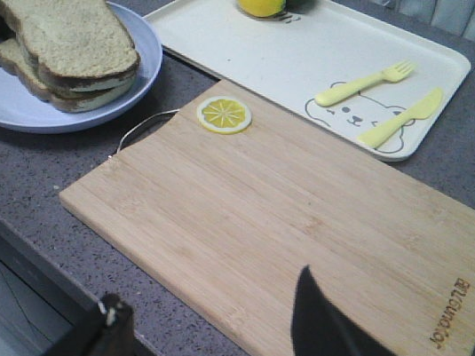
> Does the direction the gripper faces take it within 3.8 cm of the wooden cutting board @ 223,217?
no
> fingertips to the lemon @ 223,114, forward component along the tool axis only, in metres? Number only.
0.362
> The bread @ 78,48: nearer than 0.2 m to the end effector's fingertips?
no
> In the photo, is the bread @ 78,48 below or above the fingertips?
above
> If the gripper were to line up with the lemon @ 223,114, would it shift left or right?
right
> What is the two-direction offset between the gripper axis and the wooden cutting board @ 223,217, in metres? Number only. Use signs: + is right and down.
[0.014, 0.072]
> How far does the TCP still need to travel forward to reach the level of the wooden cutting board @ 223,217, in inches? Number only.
9.8
